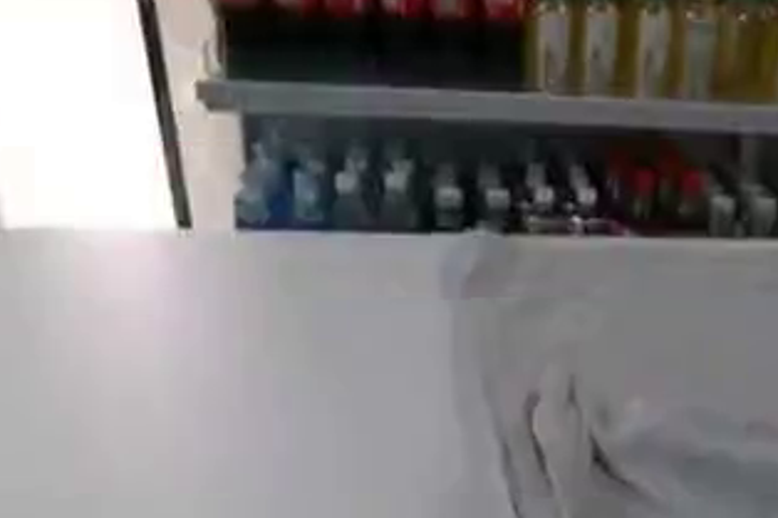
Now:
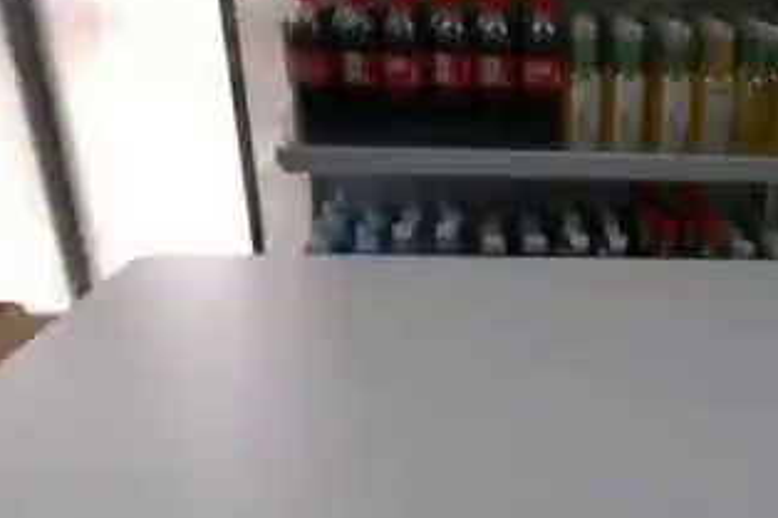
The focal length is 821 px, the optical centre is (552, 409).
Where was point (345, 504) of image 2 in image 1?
out of view
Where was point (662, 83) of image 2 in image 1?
[639, 16]
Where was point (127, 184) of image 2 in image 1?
[30, 119]
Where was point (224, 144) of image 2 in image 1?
[141, 76]
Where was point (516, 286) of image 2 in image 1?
[496, 275]
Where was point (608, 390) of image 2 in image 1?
[634, 438]
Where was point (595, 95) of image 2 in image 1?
[564, 29]
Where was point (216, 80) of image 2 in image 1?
[129, 1]
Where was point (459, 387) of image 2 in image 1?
[433, 436]
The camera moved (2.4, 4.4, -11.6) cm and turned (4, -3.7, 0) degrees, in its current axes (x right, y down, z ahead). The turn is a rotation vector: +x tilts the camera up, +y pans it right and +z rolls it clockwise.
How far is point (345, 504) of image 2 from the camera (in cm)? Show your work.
Match in image 1: out of view, so can't triangulate
Depth: about 33.6 cm
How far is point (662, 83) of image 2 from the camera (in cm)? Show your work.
Match in image 1: (639, 16)
Lens distortion: small
With the camera's turn undone = (639, 16) rotated by (-4, 3.7, 0) degrees = (690, 81)
Parallax in x = 690 - 662 = 28 px
Pixels from centre = 690 - 552 = 138 px
Depth = (focal length * move right - pixels from centre * move ahead) / parallax = (821 * 2.4 - 138 * (-11.6)) / 28 = (1970.4 - (-1600.8)) / 28 = 3571.2 / 28 = 127.5 cm
